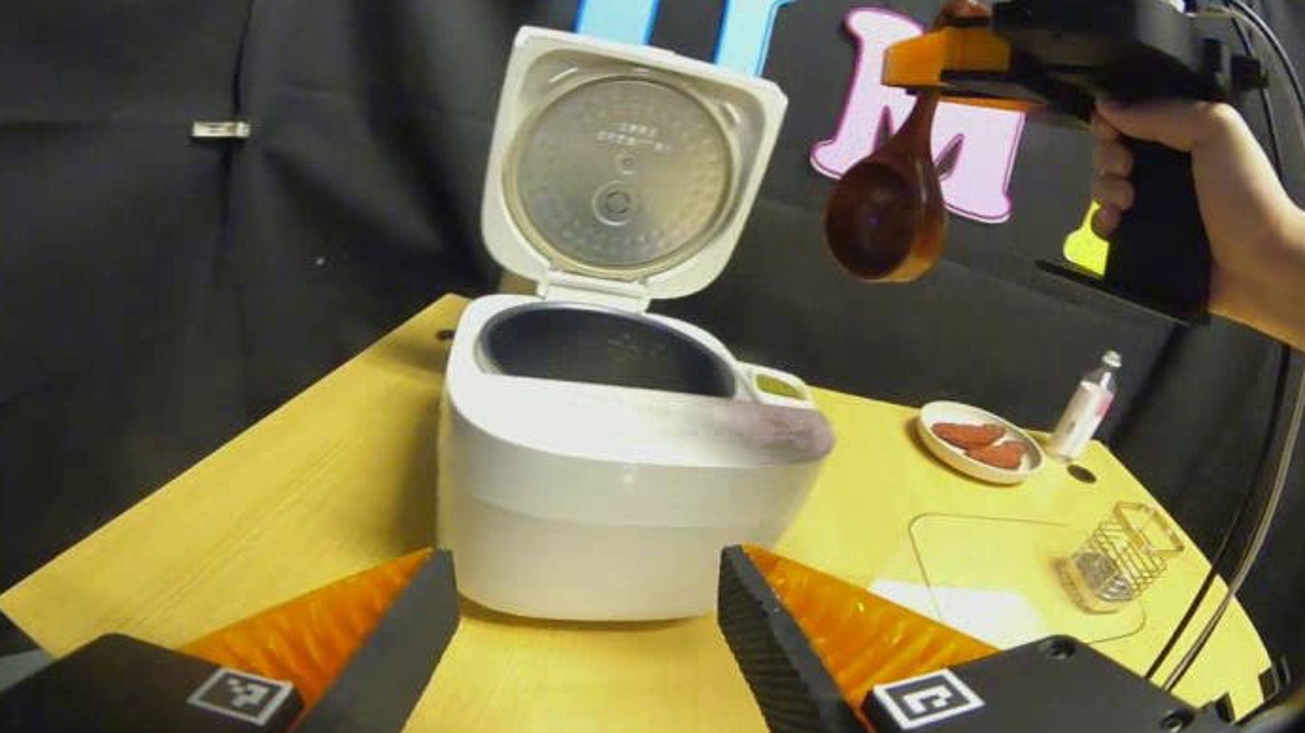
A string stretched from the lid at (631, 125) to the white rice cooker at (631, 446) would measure 12.5 inches.
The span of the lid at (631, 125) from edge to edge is 9.2 inches.
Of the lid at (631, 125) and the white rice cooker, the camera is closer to the white rice cooker.
